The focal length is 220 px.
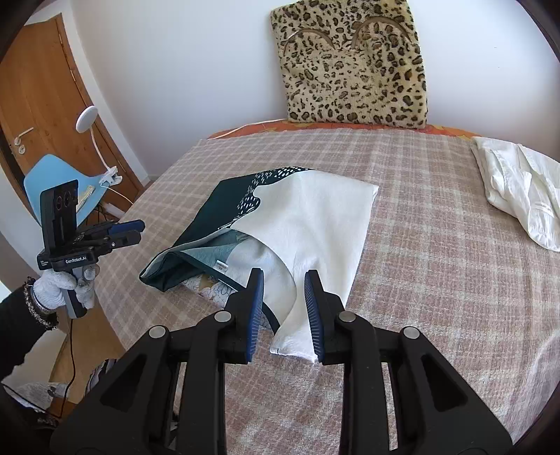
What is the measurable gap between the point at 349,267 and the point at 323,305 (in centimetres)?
13.1

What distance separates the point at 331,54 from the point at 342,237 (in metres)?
0.448

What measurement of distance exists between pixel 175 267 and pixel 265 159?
0.289 metres

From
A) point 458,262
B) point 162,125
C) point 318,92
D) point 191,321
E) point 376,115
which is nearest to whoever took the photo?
point 458,262

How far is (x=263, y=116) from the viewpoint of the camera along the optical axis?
0.695 m

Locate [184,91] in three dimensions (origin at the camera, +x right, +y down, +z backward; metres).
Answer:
(-0.428, -0.572, -0.759)

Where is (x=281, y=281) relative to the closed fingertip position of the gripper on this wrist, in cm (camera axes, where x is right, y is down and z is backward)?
(-0.1, 2.4, -8.5)

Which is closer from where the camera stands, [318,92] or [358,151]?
[358,151]

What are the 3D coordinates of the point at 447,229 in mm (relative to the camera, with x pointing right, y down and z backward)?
(202, 9, -209)

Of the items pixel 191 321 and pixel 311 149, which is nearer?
pixel 191 321

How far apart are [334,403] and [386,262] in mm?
152

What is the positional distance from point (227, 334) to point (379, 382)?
0.175ft

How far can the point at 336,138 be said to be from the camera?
422mm

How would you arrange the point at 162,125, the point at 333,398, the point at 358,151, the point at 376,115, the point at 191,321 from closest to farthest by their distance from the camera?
1. the point at 333,398
2. the point at 191,321
3. the point at 358,151
4. the point at 376,115
5. the point at 162,125

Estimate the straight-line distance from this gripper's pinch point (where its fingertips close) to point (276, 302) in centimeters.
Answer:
8.3

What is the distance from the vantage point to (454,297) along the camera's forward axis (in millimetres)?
157

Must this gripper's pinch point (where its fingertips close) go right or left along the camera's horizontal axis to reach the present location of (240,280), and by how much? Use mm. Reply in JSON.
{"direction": "left", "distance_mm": 46}

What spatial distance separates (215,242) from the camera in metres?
0.255

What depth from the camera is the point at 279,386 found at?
15.5 cm

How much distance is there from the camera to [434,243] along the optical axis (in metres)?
0.205

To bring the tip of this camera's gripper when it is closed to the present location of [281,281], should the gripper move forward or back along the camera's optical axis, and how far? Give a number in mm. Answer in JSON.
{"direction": "forward", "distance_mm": 84}

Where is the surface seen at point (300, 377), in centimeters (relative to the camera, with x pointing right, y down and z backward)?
(1.6, 13.9, -15.7)

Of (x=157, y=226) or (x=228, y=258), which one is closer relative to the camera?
(x=228, y=258)

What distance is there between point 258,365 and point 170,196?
0.438m

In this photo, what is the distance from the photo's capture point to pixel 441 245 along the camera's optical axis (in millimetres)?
199

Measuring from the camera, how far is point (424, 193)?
256 mm

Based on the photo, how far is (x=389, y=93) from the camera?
1.216 feet
